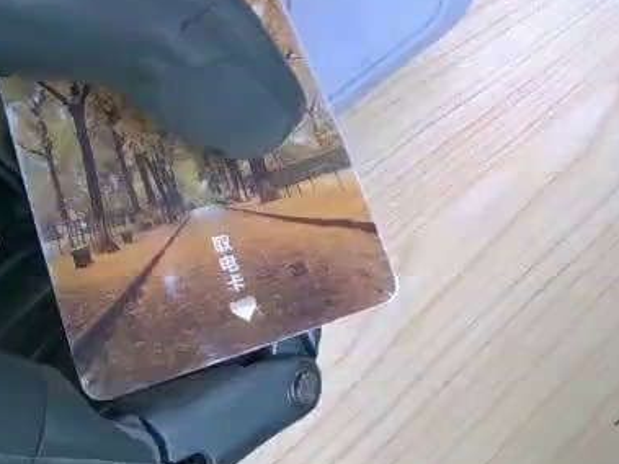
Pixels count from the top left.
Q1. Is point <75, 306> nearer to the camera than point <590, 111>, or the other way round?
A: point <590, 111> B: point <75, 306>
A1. B

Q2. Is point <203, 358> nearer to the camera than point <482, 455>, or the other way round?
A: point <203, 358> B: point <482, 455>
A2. A

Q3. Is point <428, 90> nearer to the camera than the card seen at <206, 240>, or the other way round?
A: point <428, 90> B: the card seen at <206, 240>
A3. B

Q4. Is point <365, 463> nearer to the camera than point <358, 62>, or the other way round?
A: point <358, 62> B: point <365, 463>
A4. A

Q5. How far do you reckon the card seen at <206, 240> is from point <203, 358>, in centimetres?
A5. 2.0 centimeters.

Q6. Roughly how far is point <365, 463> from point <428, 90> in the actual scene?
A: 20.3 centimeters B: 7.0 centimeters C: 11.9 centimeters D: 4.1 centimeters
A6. C

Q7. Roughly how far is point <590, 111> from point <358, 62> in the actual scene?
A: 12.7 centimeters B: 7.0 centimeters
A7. A

